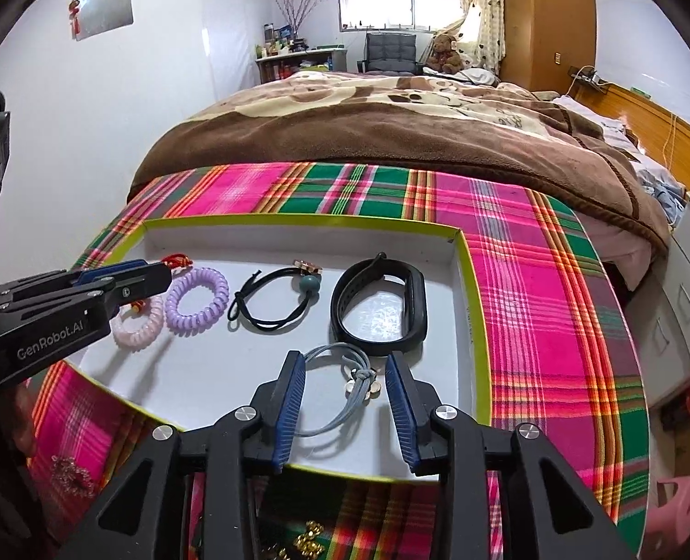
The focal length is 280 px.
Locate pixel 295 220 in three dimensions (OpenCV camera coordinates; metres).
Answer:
(-0.035, -0.043, 0.197)

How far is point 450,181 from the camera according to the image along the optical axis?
28.7 centimetres

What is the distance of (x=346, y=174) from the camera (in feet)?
0.993

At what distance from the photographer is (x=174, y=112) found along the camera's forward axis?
1.316 meters

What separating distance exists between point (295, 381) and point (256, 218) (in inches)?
5.52

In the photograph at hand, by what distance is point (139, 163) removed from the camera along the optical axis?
1185 millimetres

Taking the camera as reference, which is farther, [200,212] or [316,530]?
[200,212]

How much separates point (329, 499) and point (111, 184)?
1.654 metres

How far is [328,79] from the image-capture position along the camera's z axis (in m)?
1.104

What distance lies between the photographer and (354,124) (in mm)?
620

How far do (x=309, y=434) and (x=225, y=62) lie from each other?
8.181ft

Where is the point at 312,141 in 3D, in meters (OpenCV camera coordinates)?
(-0.076, -0.323, 0.601)

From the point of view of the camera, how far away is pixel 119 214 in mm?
300

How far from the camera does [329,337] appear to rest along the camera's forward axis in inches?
6.34

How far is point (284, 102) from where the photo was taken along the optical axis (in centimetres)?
73.8

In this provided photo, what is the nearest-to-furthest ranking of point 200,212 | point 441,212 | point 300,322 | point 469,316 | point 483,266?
point 469,316 → point 300,322 → point 483,266 → point 441,212 → point 200,212

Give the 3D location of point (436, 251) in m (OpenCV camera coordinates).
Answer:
(0.062, -0.020, 0.185)

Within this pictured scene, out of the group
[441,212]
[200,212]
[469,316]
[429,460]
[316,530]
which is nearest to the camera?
[429,460]

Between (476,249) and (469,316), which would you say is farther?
(476,249)

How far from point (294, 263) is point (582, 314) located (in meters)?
0.221

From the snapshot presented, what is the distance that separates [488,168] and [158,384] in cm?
64.0

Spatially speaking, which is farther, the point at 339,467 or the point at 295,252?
the point at 295,252

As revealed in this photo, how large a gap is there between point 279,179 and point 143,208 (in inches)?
7.75
